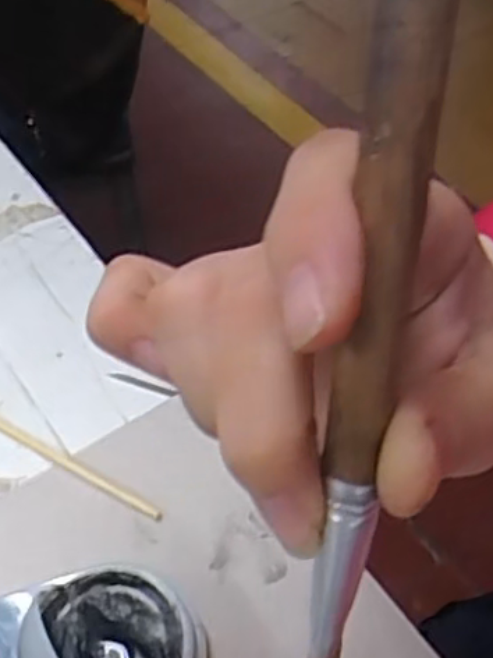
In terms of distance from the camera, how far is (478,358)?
17.8 cm

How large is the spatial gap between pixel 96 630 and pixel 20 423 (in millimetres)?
139

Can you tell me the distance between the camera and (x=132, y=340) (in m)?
0.179

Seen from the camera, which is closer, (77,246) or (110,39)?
(77,246)

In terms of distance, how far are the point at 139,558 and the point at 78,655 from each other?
63 mm

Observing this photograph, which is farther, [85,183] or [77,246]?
[85,183]

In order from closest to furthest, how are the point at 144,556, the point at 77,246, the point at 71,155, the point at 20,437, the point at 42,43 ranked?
1. the point at 144,556
2. the point at 20,437
3. the point at 77,246
4. the point at 42,43
5. the point at 71,155

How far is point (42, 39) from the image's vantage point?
0.871 meters

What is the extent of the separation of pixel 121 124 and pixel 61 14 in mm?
182

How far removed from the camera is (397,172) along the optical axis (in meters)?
0.125

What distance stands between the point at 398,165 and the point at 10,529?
355mm

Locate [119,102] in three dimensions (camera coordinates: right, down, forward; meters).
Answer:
(-0.151, -0.270, 0.991)

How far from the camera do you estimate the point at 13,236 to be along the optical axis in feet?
1.843

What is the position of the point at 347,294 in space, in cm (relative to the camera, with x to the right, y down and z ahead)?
(1.5, -0.5, 12.2)

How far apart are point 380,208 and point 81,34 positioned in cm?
83.9

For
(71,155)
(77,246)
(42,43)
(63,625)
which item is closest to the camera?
(63,625)

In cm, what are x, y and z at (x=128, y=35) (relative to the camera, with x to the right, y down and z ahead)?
(-13.0, -32.7, 92.5)

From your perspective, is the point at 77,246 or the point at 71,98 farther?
the point at 71,98

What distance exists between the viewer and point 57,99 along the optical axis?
93.4 cm

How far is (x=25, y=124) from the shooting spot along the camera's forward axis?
0.926 metres

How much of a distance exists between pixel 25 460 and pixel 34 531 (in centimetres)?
4.1

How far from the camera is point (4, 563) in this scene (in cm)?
41.5

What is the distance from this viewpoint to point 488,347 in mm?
182
